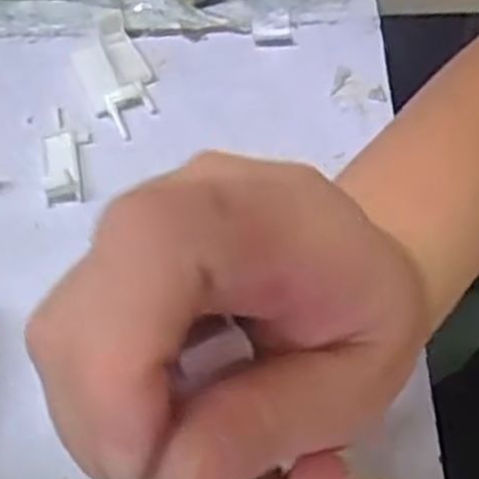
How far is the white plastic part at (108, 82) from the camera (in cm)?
41.5
